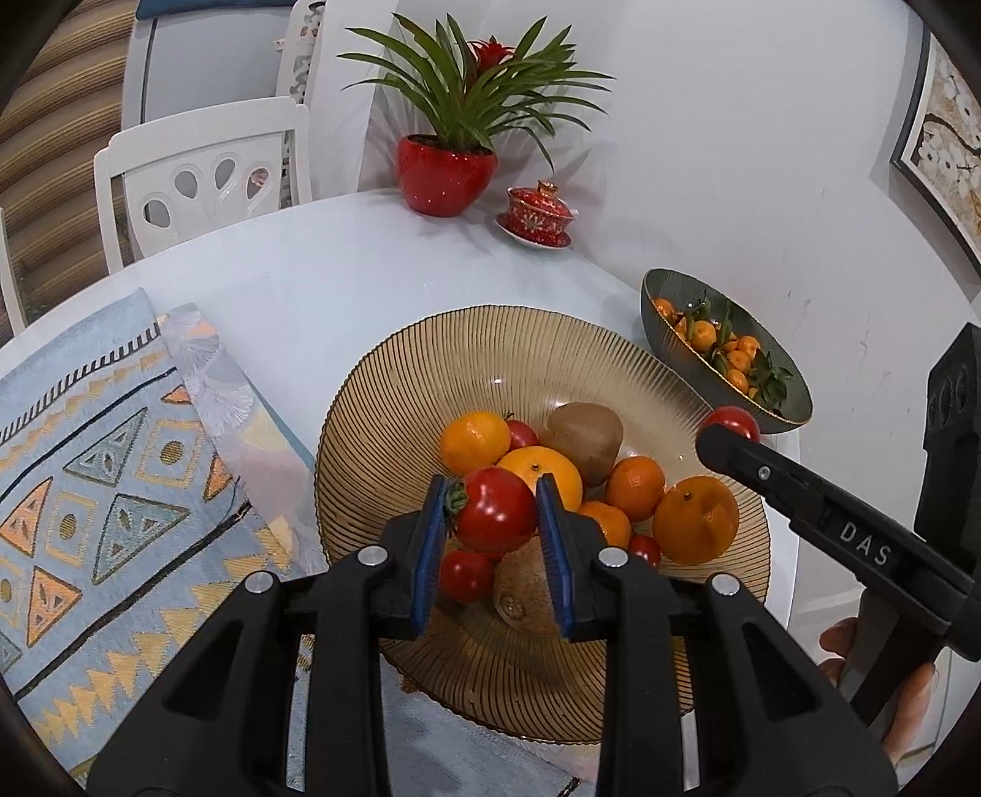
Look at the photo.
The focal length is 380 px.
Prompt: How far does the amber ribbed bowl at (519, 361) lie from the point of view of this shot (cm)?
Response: That's 27.5 centimeters.

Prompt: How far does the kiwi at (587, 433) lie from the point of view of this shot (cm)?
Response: That's 23.7 centimeters.

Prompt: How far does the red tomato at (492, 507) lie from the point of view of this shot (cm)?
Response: That's 10.6 centimeters.

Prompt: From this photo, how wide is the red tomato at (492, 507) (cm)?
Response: Around 2.5 centimeters, I'd say.

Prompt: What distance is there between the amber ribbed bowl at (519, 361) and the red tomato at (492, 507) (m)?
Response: Roughly 0.179 meters in a straight line.

